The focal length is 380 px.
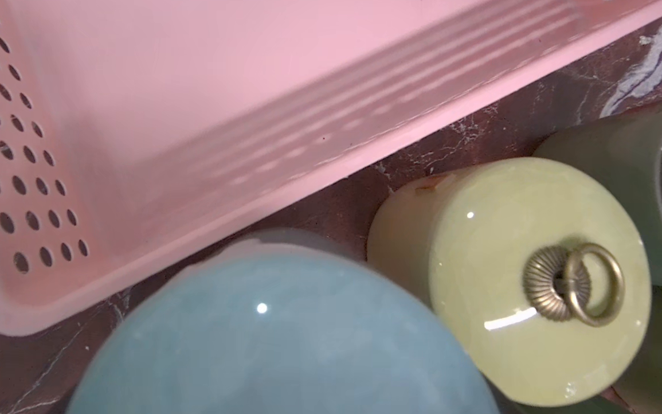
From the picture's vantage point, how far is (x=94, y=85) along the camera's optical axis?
19.3cm

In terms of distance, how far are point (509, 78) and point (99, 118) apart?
199mm

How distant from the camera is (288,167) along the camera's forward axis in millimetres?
215

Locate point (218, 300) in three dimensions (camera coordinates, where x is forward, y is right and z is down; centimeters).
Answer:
(6.5, -1.9, 1.5)

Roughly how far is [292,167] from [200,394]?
0.16 metres

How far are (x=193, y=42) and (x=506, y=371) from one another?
0.665 ft

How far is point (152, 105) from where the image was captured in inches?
7.88

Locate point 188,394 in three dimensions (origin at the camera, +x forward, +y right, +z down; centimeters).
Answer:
(6.1, -2.3, 2.7)

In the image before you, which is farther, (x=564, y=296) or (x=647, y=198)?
(x=647, y=198)

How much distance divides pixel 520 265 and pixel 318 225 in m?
0.11

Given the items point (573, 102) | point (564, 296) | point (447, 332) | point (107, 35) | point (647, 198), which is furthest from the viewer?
point (573, 102)

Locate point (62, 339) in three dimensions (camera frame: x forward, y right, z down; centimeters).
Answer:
(19.4, -14.1, 6.5)

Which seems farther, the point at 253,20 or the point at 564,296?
the point at 253,20

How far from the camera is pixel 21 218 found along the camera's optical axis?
137 millimetres

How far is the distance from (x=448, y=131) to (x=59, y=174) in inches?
8.45

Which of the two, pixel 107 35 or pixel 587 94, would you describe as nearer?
pixel 107 35

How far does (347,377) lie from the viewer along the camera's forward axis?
65 millimetres

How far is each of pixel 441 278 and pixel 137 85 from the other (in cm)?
17.8

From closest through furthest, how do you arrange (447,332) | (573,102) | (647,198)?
(447,332) → (647,198) → (573,102)

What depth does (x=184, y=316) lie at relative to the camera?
0.06 metres

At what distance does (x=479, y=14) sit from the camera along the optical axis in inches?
9.41

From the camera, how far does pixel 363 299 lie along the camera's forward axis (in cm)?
6.9

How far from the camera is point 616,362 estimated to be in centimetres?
15.0
